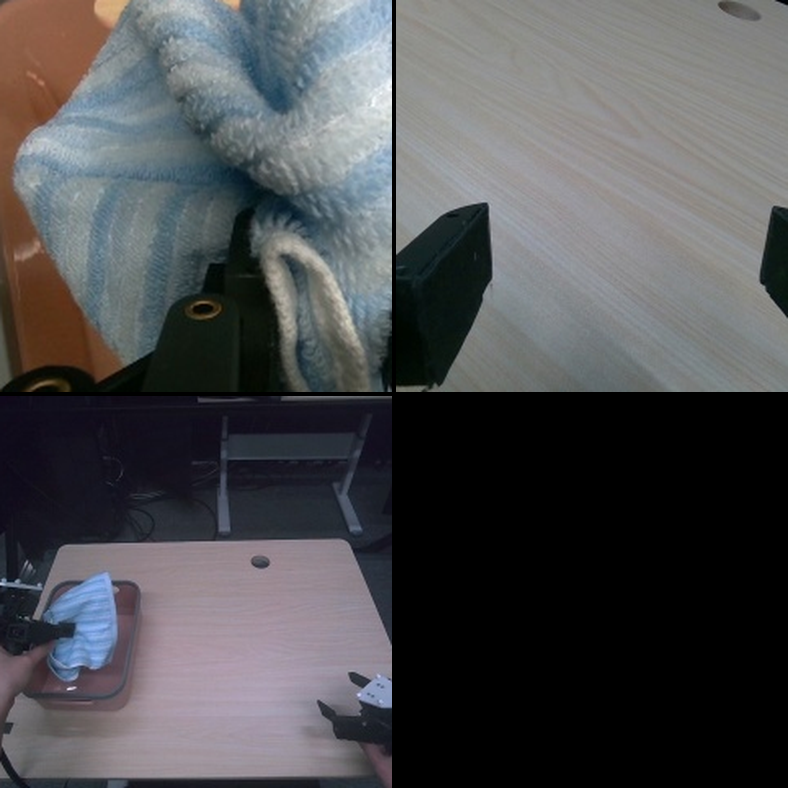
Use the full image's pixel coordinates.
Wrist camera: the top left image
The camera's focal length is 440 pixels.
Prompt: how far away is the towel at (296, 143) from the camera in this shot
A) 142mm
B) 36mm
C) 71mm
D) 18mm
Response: C) 71mm

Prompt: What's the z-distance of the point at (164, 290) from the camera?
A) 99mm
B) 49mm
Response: A) 99mm

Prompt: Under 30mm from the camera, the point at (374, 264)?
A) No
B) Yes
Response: A) No

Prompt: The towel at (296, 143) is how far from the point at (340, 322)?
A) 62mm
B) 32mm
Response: B) 32mm

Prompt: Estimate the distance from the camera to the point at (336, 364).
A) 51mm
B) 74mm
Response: B) 74mm

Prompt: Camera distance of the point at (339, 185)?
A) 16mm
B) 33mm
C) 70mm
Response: C) 70mm

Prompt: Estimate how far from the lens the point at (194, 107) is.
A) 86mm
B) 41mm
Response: A) 86mm

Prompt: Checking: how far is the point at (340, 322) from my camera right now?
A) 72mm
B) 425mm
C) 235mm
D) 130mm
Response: A) 72mm

